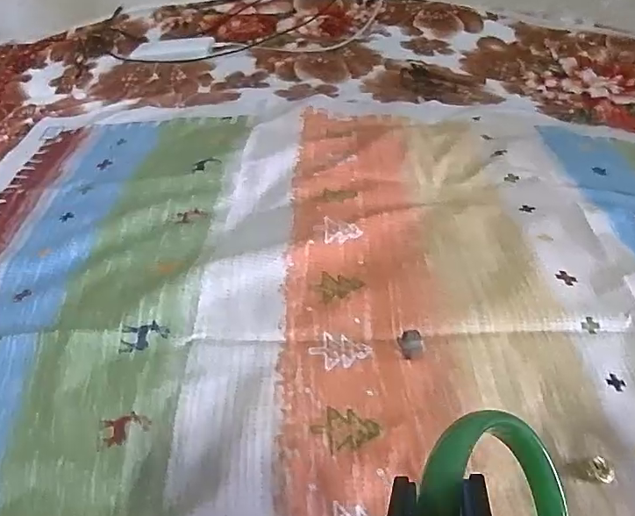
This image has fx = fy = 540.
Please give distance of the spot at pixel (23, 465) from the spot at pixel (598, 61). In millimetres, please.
1042 millimetres
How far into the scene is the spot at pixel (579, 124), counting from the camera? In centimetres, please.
71.6 centimetres
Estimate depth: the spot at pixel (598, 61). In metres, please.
0.875 metres
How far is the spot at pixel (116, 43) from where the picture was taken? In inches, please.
35.4 inches
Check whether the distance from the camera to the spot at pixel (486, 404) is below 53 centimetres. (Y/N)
Y
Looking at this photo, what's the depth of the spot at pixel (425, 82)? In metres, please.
0.789 metres
